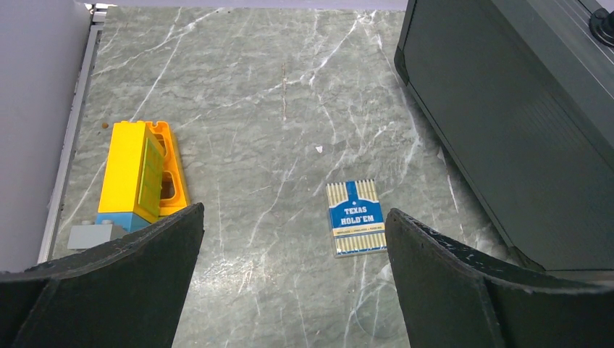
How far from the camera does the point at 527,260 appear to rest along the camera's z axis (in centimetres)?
32.8

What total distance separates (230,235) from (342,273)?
0.144 metres

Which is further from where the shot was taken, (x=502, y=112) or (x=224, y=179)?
(x=224, y=179)

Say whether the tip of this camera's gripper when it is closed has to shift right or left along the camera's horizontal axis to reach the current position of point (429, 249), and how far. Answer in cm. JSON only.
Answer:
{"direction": "right", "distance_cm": 4.4}

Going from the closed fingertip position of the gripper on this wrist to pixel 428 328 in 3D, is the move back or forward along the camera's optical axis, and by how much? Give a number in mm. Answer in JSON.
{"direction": "back", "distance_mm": 52}

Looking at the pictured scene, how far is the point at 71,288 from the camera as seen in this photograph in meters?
0.066

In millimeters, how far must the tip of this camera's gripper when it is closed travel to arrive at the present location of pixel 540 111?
214

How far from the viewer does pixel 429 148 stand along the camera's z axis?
17.81 inches

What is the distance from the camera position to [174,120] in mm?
435

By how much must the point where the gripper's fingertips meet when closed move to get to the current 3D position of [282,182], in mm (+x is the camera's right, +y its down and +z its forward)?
(-26, -9, 265)

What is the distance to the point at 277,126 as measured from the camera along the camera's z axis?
1.459 ft

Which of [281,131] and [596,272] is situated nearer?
[596,272]

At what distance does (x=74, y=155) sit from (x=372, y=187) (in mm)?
392

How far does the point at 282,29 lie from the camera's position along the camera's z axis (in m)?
0.512

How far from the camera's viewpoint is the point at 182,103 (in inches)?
17.56

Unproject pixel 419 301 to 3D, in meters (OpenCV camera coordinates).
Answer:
(0.038, 0.042, 0.105)

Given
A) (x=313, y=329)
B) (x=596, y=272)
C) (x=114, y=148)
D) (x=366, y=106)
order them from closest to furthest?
(x=596, y=272), (x=114, y=148), (x=313, y=329), (x=366, y=106)

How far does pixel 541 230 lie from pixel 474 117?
0.124 metres

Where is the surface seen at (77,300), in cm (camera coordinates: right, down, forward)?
(-5.0, 2.7, 6.8)

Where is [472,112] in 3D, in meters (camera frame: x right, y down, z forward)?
(0.170, -0.064, 0.317)

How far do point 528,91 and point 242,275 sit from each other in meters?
0.332

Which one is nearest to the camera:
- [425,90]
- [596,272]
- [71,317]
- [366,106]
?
[71,317]

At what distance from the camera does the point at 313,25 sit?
1.709 feet

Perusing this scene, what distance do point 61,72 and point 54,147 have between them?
11.3 cm

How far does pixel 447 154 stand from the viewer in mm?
451

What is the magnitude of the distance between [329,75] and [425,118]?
161 millimetres

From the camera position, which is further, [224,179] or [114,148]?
[224,179]
